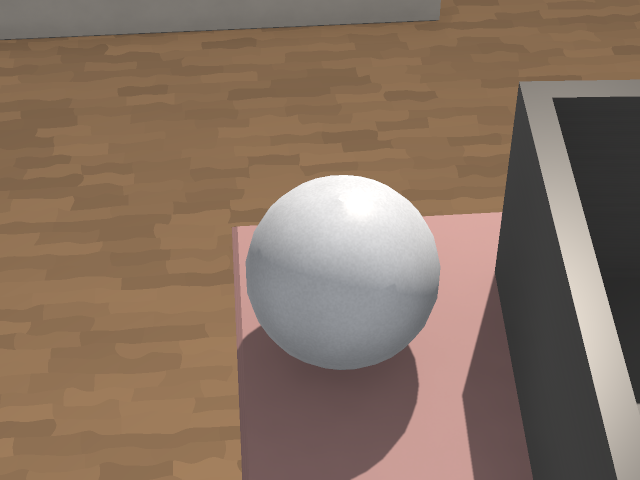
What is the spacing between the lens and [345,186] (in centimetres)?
34.9

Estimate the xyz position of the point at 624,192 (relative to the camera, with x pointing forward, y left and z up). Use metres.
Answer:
(0.373, -0.091, 0.014)

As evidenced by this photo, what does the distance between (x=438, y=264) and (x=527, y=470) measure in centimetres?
6.3

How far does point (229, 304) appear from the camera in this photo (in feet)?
4.932

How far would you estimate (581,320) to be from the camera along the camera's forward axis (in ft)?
0.933

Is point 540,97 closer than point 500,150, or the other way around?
point 540,97

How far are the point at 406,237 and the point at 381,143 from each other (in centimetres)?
140.1

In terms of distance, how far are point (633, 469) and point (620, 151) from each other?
133 mm

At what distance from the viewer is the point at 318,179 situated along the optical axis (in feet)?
1.175

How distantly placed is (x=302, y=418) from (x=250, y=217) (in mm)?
1267

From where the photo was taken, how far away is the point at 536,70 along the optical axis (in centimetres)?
186.9

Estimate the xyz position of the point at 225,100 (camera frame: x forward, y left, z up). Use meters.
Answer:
(1.813, 0.138, 0.203)

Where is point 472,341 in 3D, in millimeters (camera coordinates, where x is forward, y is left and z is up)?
(382, -47, -31)

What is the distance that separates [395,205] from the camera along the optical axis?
0.348 m

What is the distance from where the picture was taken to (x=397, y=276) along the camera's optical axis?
0.339 m

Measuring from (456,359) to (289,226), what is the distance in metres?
0.072

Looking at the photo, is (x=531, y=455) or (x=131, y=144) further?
(x=131, y=144)

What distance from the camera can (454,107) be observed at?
1.800 meters

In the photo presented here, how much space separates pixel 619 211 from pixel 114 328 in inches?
45.34

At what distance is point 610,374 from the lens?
0.272 m
